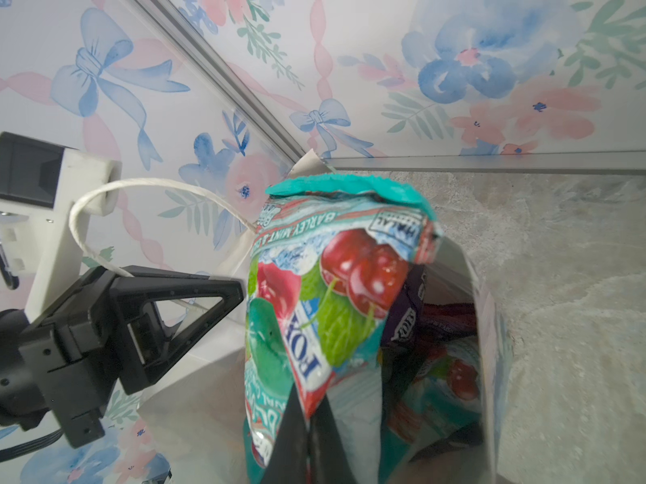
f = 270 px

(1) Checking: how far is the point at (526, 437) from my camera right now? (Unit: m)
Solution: About 0.265 metres.
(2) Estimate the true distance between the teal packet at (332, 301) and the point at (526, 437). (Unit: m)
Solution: About 0.309 metres.
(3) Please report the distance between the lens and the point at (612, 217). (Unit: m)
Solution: About 0.296 metres.
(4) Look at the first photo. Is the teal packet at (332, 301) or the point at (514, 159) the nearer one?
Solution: The teal packet at (332, 301).
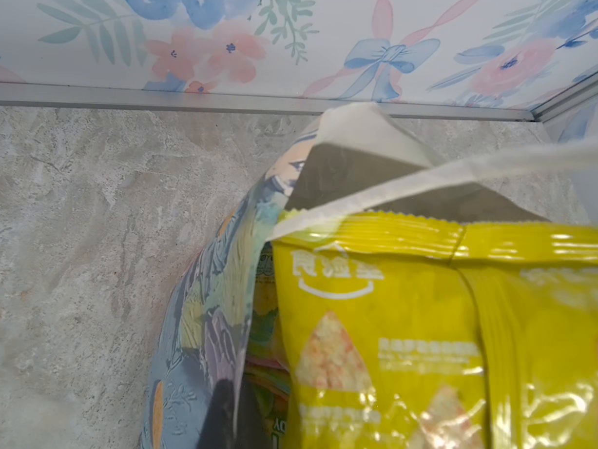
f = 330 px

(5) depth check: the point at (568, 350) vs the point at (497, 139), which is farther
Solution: The point at (497, 139).
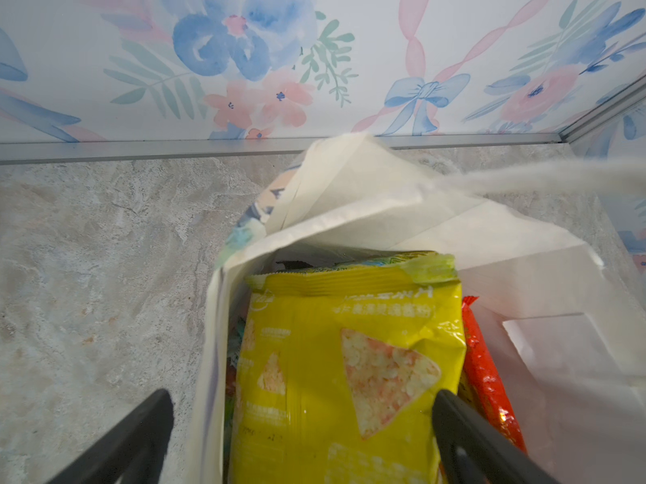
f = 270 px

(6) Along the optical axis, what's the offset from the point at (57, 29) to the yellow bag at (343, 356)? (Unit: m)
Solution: About -0.107 metres.
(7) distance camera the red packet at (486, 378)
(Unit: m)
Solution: About 0.155 metres.
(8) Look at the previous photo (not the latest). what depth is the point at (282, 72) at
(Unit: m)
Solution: About 0.443 metres.
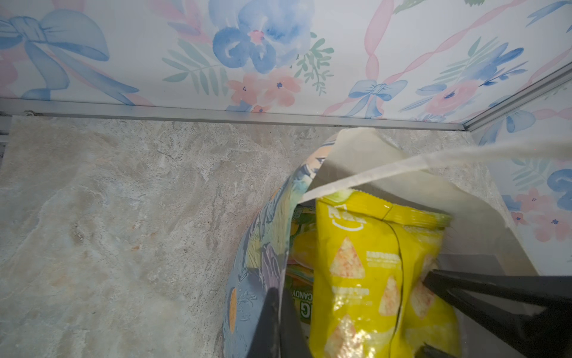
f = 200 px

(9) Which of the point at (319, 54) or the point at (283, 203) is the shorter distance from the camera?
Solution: The point at (283, 203).
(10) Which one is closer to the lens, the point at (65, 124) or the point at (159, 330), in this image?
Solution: The point at (159, 330).
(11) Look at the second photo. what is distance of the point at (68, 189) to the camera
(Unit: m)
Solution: About 0.292 metres.
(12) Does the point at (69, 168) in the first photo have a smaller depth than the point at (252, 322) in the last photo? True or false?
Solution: False.
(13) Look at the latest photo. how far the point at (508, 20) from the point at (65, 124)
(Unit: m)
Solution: About 0.769 metres.
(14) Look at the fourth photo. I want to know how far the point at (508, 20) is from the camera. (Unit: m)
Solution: About 0.368 metres.
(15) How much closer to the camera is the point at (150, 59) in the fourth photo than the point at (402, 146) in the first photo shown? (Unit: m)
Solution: 0.184 metres.
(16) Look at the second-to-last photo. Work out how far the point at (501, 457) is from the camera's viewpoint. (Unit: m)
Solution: About 0.066 metres.
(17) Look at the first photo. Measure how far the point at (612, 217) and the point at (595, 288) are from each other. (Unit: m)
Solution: About 0.074 metres.
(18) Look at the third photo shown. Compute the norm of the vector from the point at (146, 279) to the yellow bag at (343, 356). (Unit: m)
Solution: About 0.267 metres.
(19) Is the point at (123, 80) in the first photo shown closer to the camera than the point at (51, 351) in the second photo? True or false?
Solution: False.
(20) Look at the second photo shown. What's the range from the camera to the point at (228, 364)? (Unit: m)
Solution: About 0.087 metres.
